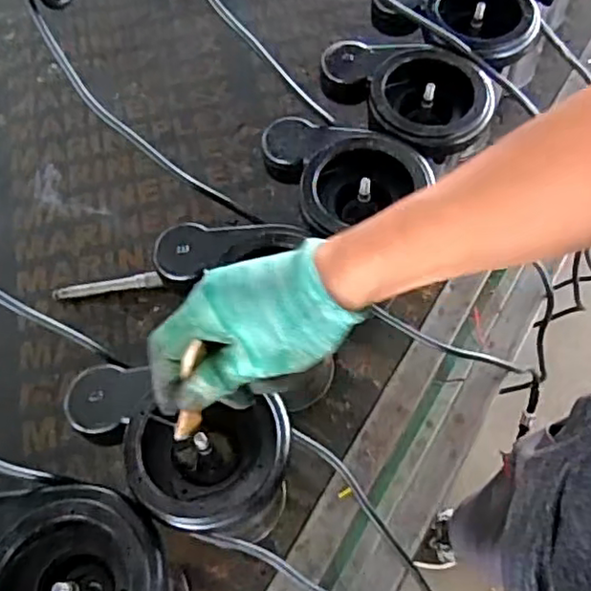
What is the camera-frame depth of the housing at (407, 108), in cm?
62.3
